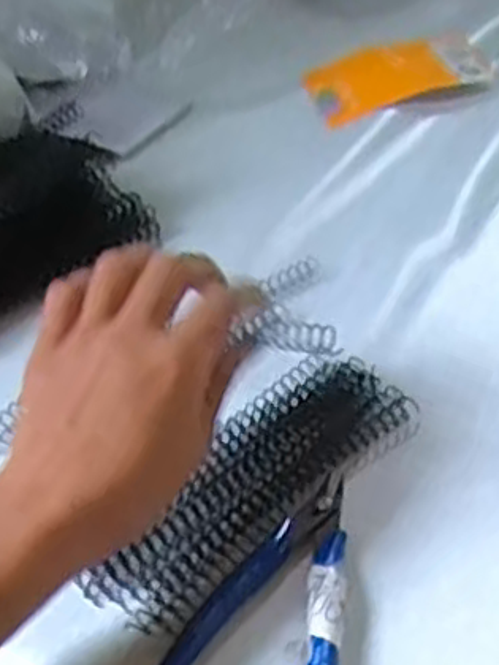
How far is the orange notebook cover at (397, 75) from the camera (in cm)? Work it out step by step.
Endpoints: (312, 100), (478, 49)
Real size ≈ 12.8 cm
Apparent size = √((478 - 312)² + (100 - 49)²) = 174 px
Focal length ≈ 940 px
Depth = focal length · real size / apparent size = 940 · 12.8 / 174 = 69.1 cm
